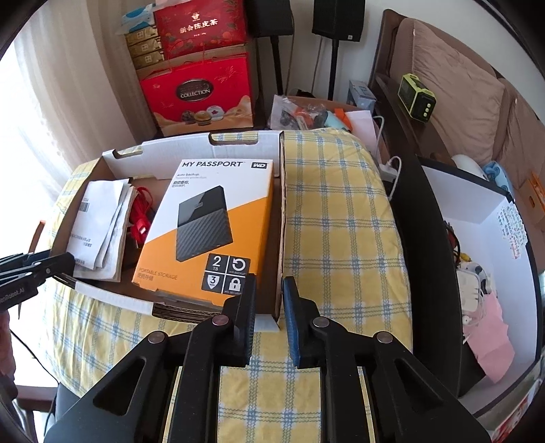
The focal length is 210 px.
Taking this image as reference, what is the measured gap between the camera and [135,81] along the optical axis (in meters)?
0.475

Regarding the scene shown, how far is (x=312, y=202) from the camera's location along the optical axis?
8.91 inches

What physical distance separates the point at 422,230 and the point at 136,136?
0.768 m

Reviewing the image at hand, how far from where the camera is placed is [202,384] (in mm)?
45

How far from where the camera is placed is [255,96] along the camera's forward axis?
0.628m

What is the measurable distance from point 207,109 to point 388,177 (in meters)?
0.535

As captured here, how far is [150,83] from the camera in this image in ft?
1.438

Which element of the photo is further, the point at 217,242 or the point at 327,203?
the point at 327,203

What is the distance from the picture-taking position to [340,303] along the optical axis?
16.7 centimetres

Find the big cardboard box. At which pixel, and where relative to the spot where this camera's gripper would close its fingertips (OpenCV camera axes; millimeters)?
(238, 147), offset (-31, -121, 81)

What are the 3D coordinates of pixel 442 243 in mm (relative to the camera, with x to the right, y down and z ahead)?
(179, 17, 157)

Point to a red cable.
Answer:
(141, 218)

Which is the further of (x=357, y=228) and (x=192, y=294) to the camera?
(x=357, y=228)

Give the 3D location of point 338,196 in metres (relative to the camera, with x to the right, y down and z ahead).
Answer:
(0.082, -0.035, 0.230)

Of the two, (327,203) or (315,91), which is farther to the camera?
(315,91)

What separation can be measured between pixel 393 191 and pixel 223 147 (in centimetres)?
29.5

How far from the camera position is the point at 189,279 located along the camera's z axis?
5.52 inches

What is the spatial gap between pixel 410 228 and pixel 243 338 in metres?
0.254

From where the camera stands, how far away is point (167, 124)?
58.5 cm

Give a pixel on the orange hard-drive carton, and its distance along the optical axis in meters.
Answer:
[211,218], 0.166 meters
